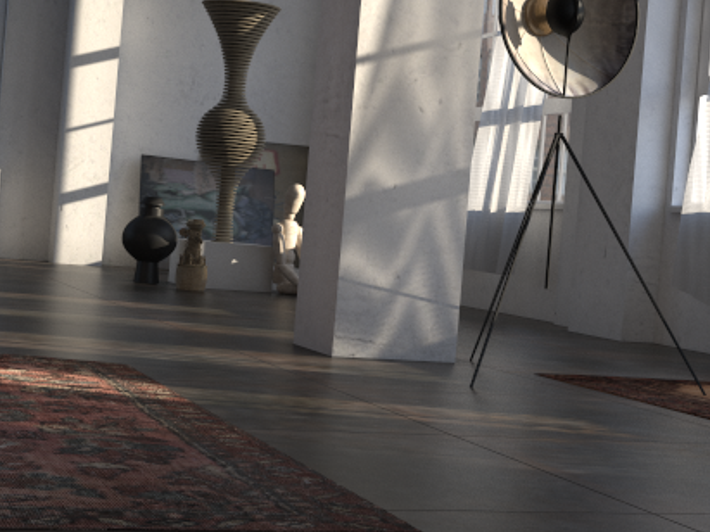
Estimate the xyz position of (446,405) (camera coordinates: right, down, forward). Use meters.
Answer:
(0.31, 0.46, 5.13)

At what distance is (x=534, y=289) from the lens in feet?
37.7

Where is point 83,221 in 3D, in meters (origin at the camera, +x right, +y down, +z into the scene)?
(-2.62, -0.43, 14.82)

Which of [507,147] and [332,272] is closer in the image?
[332,272]

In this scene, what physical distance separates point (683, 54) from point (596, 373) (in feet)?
10.8

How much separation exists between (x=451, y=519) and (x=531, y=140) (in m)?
8.33

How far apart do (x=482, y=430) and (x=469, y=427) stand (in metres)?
0.07

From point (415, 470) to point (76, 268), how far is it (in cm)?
1058

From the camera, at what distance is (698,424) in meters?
5.17

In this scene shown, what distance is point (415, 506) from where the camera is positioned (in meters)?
3.18

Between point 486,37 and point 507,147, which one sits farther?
point 486,37

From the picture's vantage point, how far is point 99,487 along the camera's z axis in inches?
121

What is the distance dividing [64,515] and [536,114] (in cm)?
878

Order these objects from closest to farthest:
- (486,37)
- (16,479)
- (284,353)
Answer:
1. (16,479)
2. (284,353)
3. (486,37)

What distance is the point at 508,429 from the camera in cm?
461

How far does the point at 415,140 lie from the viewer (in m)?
6.77

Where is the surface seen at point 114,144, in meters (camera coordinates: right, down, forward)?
(-2.40, -1.22, 15.26)

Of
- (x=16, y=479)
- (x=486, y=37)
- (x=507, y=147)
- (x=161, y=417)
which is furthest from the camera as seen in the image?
(x=486, y=37)

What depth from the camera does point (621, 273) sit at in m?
9.58

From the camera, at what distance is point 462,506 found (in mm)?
3219

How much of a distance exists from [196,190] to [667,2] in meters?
6.92

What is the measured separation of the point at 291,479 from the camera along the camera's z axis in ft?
11.1

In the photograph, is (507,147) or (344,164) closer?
(344,164)
